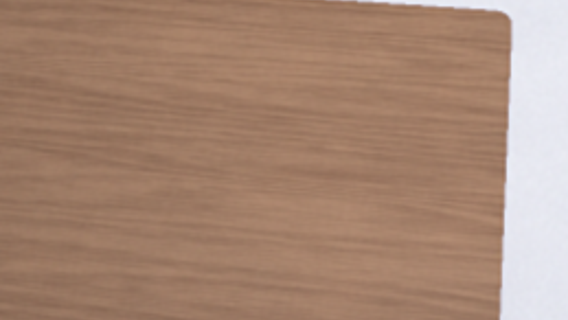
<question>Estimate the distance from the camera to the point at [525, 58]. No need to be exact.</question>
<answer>42cm</answer>
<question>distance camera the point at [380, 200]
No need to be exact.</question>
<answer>39cm</answer>
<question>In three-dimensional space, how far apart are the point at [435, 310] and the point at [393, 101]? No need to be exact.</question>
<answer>12cm</answer>
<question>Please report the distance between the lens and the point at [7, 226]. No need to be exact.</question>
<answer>43cm</answer>
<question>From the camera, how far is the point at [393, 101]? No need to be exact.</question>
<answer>42cm</answer>
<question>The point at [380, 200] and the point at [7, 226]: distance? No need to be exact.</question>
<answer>20cm</answer>
